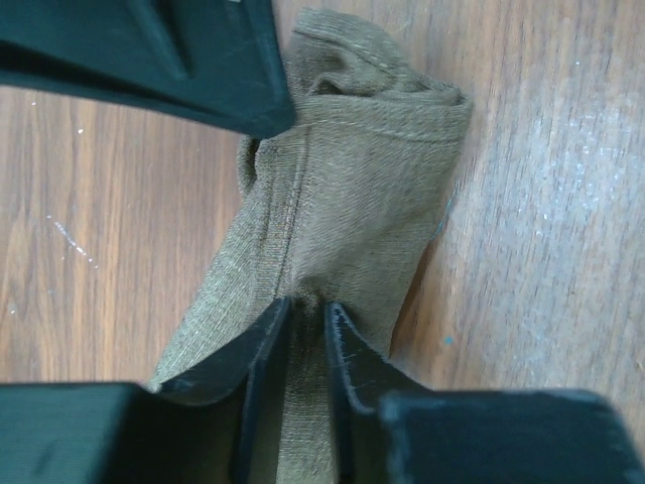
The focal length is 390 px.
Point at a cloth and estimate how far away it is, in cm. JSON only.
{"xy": [335, 224], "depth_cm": 13.6}
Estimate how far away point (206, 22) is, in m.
0.084
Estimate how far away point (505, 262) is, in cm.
14.4
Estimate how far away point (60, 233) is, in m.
0.214
